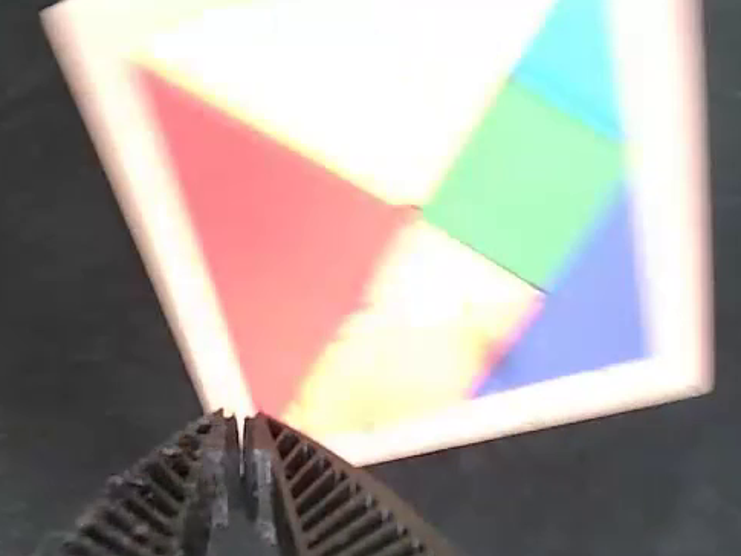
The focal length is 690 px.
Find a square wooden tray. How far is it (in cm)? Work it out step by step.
Location: (126, 185)
Endpoints: (129, 225), (708, 225)
Size in the image = 708 - 129 = 579 px
Actual size ≈ 14.0 cm
Depth = focal length · actual size / size in the image = 690 · 14.0 / 579 = 16.7 cm
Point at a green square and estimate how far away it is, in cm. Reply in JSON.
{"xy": [523, 174], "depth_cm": 16.2}
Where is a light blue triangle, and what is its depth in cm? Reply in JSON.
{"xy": [576, 69], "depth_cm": 15.3}
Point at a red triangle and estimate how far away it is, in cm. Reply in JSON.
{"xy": [257, 277], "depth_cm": 17.2}
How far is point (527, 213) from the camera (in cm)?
16.6
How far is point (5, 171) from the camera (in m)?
0.158
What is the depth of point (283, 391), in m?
0.186
